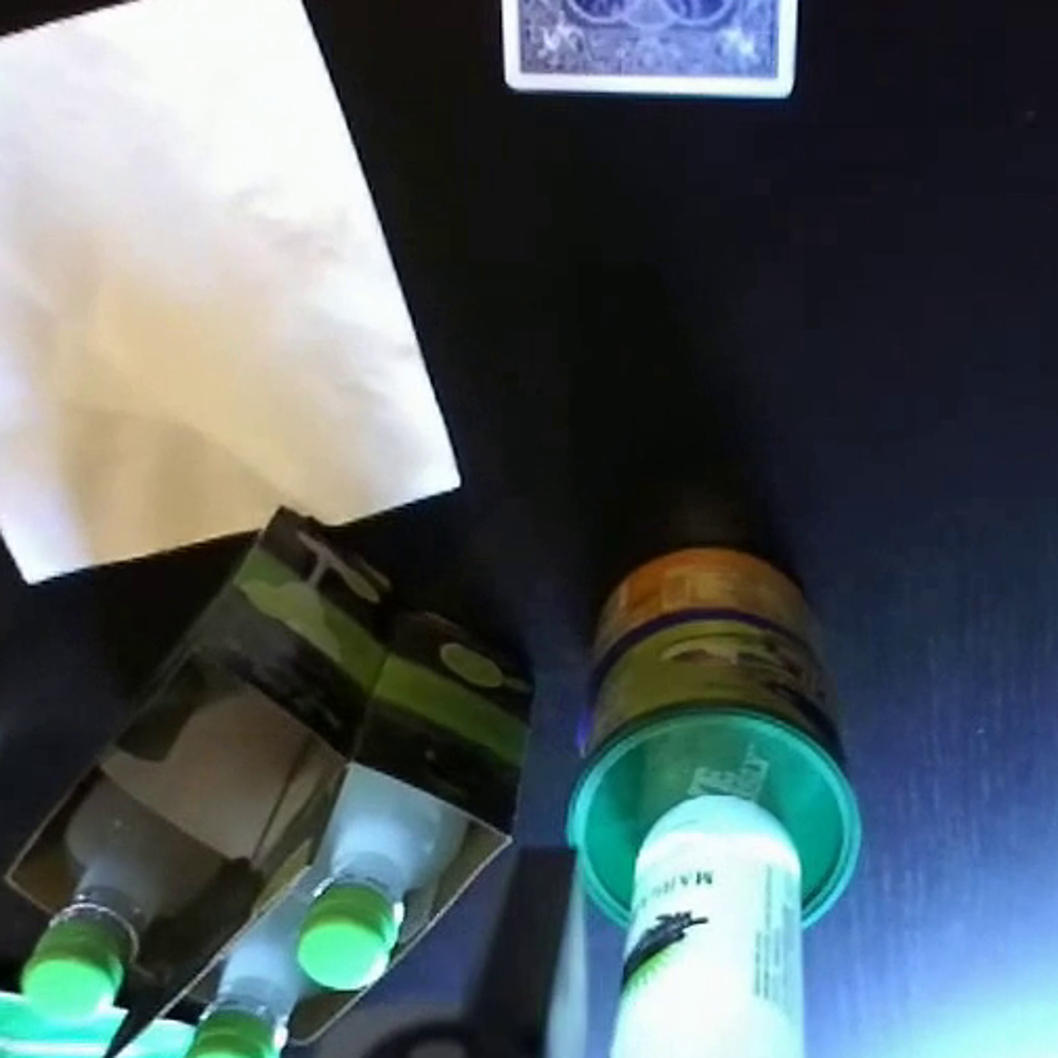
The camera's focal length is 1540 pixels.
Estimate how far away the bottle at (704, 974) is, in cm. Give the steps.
Physical size: about 4.4 cm
Edge pixels: (624, 974), (800, 974)
Size in the image = 800 - 624 = 176 px
Depth = focal length * physical size / size in the image = 1540 * 4.4 / 176 = 38.5 cm
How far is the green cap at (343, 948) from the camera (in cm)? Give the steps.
Physical size: about 3.0 cm
Edge pixels: (330, 989), (364, 886)
Size in the image = sqrt((364 - 330)^2 + (989 - 886)^2) = 108 px
Depth = focal length * physical size / size in the image = 1540 * 3.0 / 108 = 42.8 cm
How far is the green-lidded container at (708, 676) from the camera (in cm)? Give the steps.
Physical size: about 7.3 cm
Edge pixels: (590, 734), (838, 734)
Size in the image = 838 - 590 = 248 px
Depth = focal length * physical size / size in the image = 1540 * 7.3 / 248 = 45.3 cm
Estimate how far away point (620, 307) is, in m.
0.506
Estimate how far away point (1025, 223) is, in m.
0.495
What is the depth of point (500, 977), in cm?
12.9
